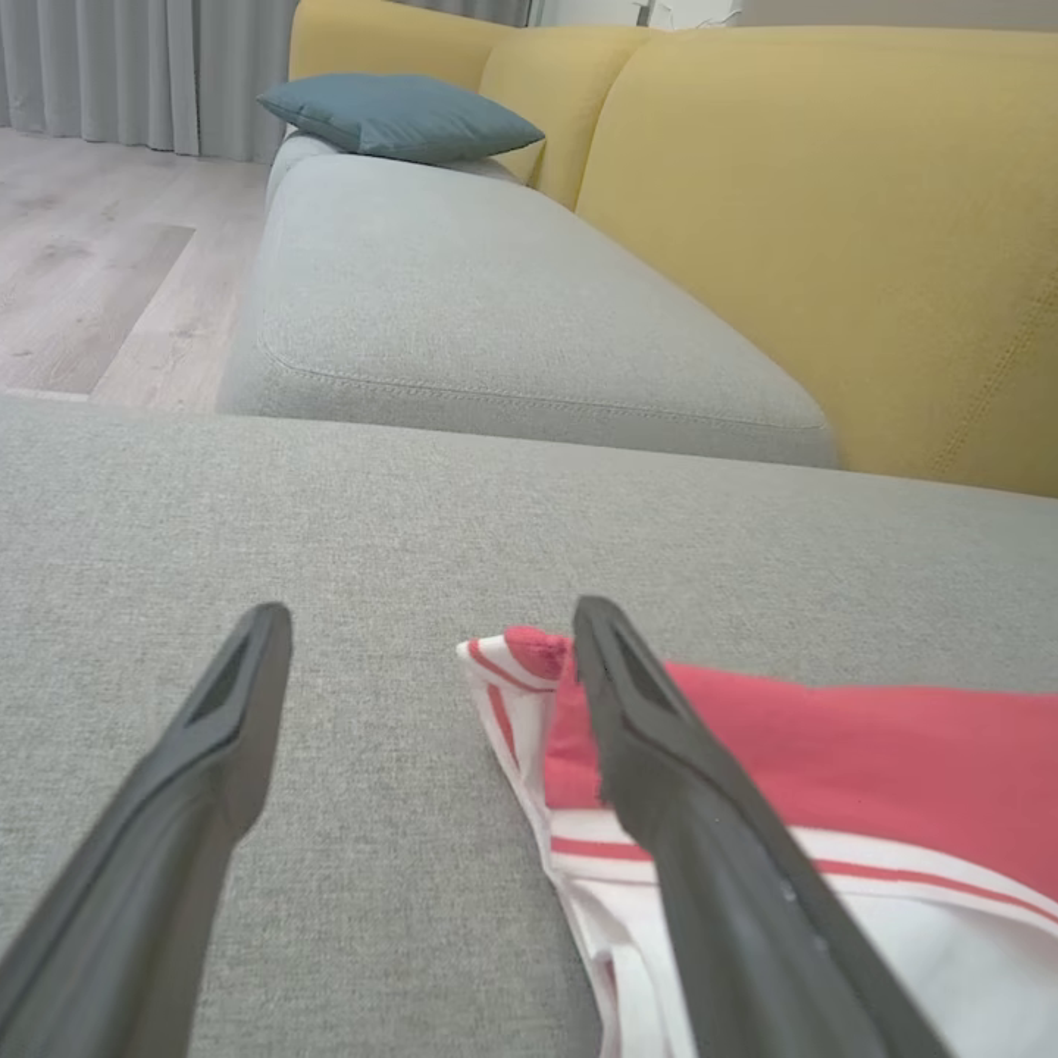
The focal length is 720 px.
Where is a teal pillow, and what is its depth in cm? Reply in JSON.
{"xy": [398, 115], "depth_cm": 146.8}
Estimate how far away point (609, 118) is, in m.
1.35
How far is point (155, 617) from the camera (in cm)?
24.1
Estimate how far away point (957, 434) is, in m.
0.61
